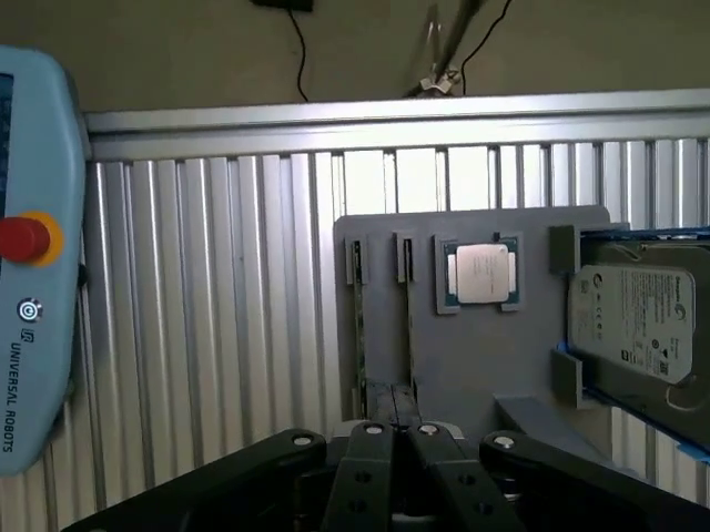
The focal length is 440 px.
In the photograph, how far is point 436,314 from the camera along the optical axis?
1.077ft

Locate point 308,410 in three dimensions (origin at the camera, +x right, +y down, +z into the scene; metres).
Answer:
(-0.035, 0.109, 0.339)

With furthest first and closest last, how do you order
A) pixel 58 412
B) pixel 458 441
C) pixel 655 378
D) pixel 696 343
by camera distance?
pixel 58 412 → pixel 655 378 → pixel 696 343 → pixel 458 441

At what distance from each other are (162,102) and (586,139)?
1140mm

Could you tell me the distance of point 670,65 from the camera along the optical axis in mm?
1184

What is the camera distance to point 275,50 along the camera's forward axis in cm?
115.3

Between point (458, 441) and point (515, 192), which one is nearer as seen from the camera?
point (458, 441)

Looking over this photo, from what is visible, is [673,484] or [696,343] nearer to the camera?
[696,343]

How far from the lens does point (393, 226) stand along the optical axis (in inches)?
12.84

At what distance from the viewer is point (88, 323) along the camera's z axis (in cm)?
33.8

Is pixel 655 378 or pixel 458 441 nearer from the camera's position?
pixel 458 441

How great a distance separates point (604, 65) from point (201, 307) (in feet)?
4.290

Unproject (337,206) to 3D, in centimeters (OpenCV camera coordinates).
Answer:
(-1.2, -5.0, 33.6)

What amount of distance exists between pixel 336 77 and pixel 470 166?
938mm

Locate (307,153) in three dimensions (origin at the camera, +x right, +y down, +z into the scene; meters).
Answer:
(-0.035, -0.090, 0.333)

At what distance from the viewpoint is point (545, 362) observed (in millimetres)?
330

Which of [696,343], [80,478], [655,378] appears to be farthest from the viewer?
[80,478]

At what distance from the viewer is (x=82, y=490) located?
342 mm

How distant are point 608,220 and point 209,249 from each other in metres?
0.305

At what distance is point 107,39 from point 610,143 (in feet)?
4.288

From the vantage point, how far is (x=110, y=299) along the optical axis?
337 millimetres

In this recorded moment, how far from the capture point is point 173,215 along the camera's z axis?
33.5 cm

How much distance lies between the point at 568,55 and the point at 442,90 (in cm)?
65.2
